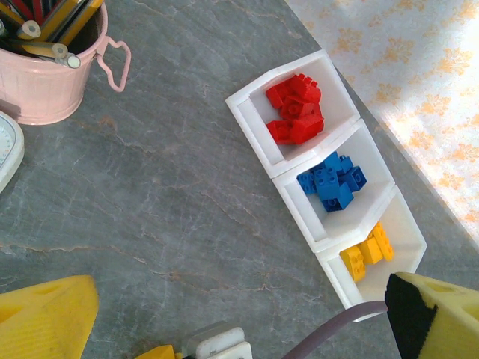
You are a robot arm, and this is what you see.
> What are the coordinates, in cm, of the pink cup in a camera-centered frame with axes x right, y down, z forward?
(-14.9, -6.8, 22.4)
